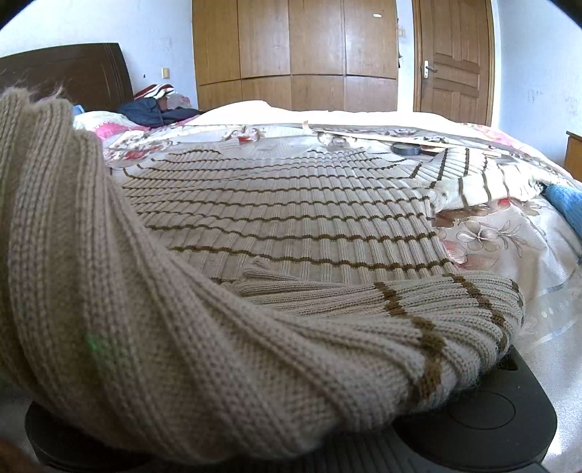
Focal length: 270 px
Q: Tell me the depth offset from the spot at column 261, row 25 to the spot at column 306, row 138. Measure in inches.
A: about -37.6 inches
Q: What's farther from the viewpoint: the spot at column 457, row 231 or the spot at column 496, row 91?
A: the spot at column 496, row 91
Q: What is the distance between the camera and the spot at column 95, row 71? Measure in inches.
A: about 30.1 inches
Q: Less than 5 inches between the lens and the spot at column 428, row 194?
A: no
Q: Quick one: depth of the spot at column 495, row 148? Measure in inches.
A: about 17.7 inches
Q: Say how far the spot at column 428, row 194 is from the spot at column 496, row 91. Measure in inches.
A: about 111.4 inches
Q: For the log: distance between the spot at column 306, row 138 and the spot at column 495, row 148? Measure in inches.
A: about 16.9 inches
